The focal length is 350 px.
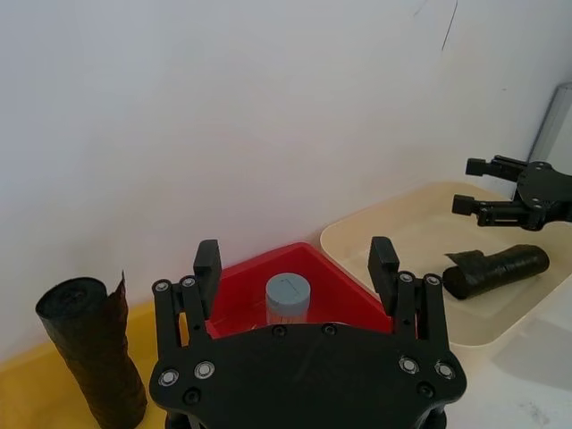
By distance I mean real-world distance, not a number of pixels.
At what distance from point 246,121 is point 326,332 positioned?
0.307 m

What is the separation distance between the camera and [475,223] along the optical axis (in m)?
0.638

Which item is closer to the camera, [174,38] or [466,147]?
[174,38]

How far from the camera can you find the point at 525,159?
81.5cm

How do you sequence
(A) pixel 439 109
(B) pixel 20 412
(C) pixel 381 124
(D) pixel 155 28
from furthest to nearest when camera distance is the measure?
(A) pixel 439 109 > (C) pixel 381 124 > (B) pixel 20 412 > (D) pixel 155 28

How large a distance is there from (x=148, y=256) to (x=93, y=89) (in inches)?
7.00

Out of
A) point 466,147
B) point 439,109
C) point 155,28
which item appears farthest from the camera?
point 466,147

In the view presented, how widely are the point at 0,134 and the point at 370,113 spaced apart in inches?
15.70

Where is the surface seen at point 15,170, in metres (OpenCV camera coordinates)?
(-0.219, -0.039, 0.282)

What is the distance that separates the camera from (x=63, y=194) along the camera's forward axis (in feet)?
1.016

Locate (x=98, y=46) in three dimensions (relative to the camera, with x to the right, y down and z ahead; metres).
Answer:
(-0.149, -0.136, 0.276)

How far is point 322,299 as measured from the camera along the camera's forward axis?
47.4 centimetres

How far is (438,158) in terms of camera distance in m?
0.611

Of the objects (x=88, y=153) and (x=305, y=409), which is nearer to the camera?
(x=305, y=409)

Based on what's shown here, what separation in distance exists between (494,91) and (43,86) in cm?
66.4

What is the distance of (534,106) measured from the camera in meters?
0.724

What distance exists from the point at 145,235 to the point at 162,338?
0.875 feet

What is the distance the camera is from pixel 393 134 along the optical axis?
51.9 centimetres

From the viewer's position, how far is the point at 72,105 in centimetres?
28.4

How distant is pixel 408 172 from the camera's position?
583mm

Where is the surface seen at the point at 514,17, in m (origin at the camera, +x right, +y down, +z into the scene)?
(0.360, -0.318, 0.551)

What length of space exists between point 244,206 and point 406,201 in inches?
12.17

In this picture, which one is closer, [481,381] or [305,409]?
[305,409]
